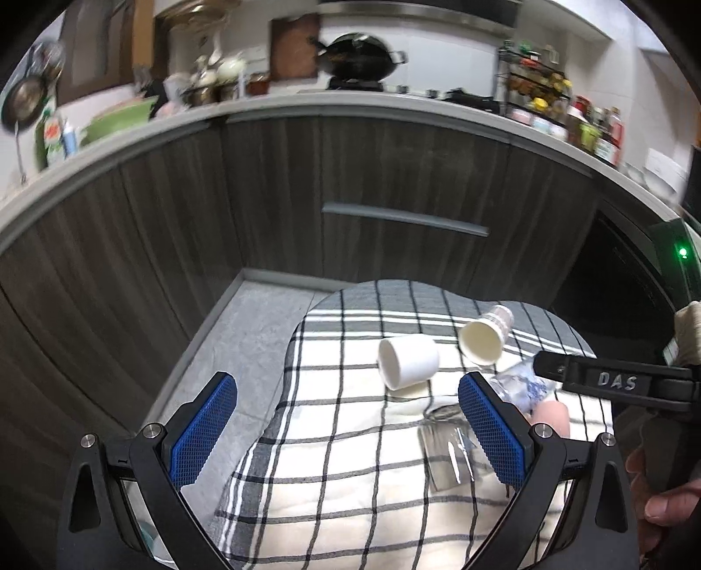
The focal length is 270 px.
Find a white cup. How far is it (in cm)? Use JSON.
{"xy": [407, 361], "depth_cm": 31.0}
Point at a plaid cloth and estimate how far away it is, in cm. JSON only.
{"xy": [332, 486], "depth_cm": 24.8}
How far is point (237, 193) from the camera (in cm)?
93.6
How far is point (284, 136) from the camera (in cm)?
75.8
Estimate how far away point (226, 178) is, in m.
0.896
